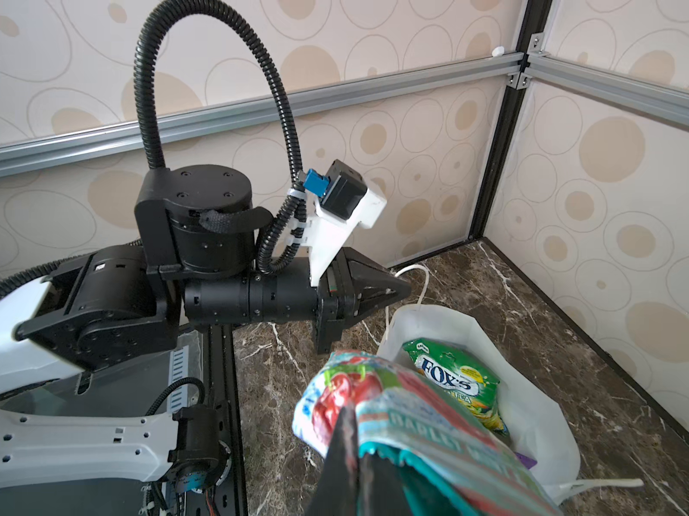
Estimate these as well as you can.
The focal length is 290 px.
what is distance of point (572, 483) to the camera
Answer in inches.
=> 9.4 in
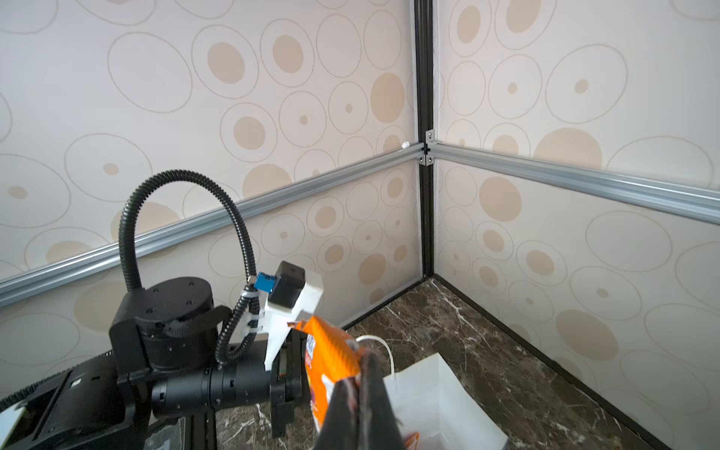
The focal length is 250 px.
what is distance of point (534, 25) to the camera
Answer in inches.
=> 16.7 in
